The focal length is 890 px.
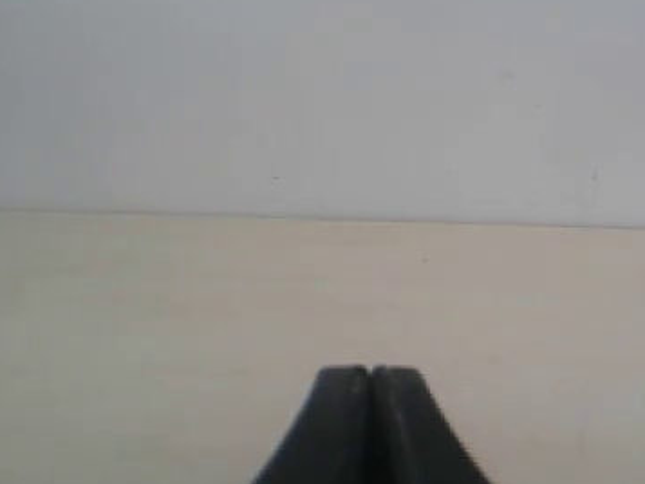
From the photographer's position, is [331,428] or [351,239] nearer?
[331,428]

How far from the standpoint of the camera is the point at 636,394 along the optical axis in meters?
0.510

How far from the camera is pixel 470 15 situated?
633 millimetres

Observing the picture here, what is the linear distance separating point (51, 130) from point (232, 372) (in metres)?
0.268

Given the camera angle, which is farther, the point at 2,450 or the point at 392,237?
the point at 392,237

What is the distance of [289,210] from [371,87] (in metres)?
0.121

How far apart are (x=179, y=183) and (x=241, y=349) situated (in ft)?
0.662

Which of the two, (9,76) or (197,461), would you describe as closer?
(197,461)

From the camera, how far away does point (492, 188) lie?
27.68 inches

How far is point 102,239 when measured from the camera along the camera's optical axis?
2.205 feet

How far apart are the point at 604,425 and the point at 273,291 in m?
0.232

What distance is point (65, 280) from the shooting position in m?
0.613

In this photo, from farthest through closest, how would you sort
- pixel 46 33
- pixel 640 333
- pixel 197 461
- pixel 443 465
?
pixel 46 33 > pixel 640 333 > pixel 197 461 > pixel 443 465

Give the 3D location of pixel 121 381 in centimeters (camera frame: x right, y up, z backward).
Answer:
(-11.1, -7.8, -51.0)

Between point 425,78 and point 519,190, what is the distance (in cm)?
12.4

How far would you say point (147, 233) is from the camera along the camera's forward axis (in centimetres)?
68.4

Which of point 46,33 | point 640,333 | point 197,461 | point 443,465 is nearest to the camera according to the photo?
point 443,465

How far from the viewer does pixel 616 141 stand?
2.246 feet

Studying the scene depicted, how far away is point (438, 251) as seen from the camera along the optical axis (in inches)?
26.37

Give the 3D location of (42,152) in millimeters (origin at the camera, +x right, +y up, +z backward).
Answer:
(-211, 68, -684)

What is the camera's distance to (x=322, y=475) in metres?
0.088

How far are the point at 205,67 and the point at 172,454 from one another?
30.5 cm

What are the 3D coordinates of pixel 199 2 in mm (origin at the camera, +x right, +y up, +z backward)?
(-87, 169, -627)
